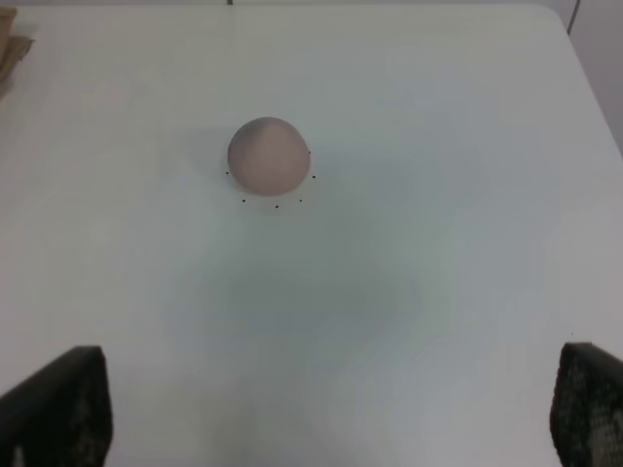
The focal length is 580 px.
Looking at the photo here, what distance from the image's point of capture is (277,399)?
38.5 centimetres

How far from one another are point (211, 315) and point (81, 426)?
325 mm

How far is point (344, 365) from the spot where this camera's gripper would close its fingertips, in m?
0.287

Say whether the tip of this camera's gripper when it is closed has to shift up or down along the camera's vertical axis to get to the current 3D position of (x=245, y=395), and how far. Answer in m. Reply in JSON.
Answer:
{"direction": "down", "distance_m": 0.074}

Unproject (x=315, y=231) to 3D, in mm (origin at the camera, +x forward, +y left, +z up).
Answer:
(476, -5, 5)

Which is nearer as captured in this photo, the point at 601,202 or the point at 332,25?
the point at 601,202

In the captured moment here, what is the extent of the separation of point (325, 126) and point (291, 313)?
0.210 metres

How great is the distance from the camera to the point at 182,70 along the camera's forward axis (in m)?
0.619

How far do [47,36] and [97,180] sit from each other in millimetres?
253

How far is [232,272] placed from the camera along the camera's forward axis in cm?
45.1

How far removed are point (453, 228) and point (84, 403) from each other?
40.4cm

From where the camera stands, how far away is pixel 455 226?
0.477 m

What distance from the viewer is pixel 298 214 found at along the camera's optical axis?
488 mm

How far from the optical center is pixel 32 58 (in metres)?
0.637

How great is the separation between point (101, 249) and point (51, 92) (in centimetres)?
22.5

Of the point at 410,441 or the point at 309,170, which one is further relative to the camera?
the point at 309,170

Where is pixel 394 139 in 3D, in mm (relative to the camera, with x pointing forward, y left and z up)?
(545, -79, 91)

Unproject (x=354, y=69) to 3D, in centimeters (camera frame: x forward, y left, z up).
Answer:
(61.6, -4.8, 17.6)

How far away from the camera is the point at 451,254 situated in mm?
459

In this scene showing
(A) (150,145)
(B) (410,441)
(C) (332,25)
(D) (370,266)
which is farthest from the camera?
(C) (332,25)

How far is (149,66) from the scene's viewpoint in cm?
62.5

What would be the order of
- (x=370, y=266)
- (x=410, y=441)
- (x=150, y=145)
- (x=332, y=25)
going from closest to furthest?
(x=410, y=441) → (x=370, y=266) → (x=150, y=145) → (x=332, y=25)

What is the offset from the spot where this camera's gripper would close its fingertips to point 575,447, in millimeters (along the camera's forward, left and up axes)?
(-7, -46, -9)

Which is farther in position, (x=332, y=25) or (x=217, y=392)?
(x=332, y=25)

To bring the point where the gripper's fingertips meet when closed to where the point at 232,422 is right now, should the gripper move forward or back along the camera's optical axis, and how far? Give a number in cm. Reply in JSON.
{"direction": "forward", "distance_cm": 25.6}

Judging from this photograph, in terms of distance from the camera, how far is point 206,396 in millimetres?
388

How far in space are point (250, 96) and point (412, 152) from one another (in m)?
0.174
